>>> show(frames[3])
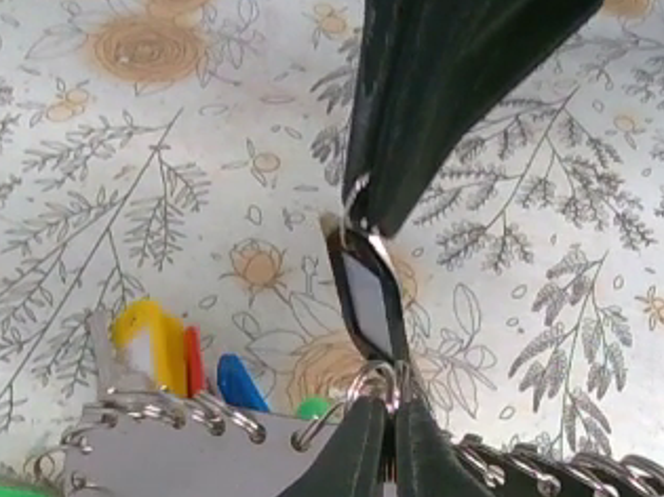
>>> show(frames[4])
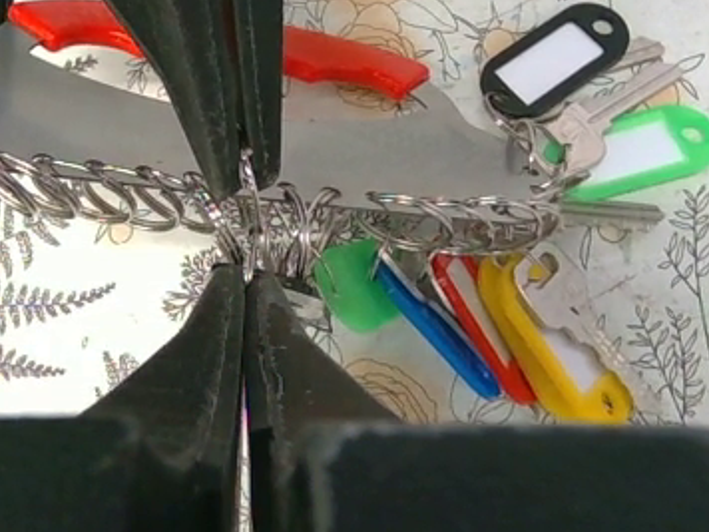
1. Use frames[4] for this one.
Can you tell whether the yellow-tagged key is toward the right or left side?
right
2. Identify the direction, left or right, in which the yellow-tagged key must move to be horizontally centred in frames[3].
right
